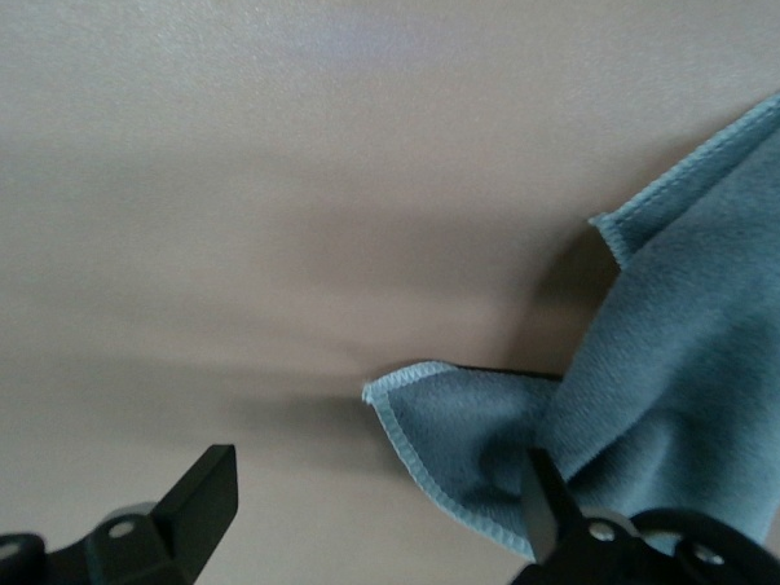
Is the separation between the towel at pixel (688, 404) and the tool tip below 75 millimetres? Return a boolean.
False
